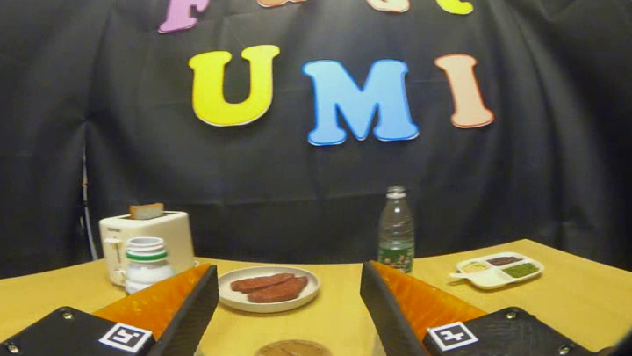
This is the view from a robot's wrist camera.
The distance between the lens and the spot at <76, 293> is 14.2 in.
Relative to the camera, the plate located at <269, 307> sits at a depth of 16.2 in.
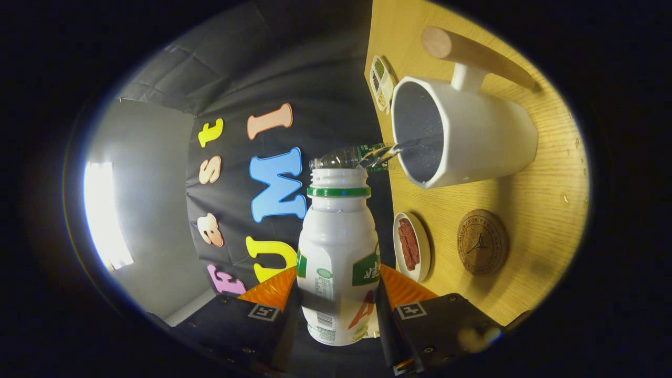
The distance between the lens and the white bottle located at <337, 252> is 3.6 in.
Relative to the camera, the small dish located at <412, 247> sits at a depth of 13.9 in.
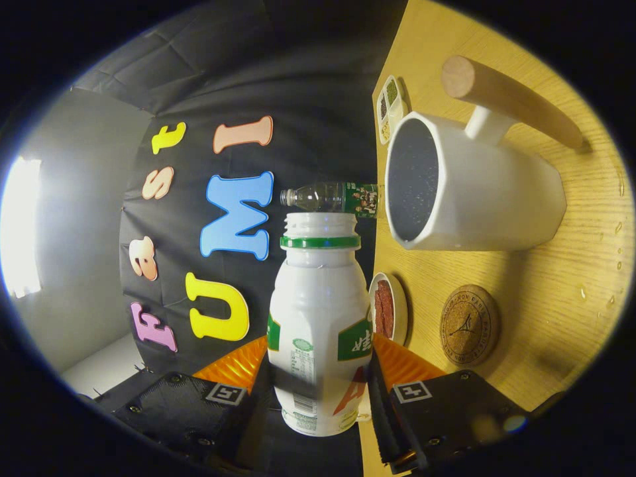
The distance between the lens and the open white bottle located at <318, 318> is 3.5 in.
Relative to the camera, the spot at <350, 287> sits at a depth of 3.8 in.
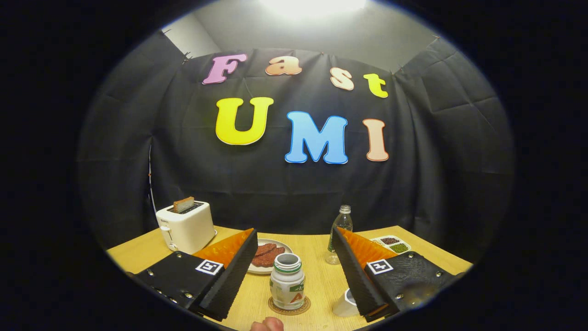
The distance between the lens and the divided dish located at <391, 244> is 16.6 in.
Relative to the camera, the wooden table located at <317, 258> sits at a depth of 15.7 in.
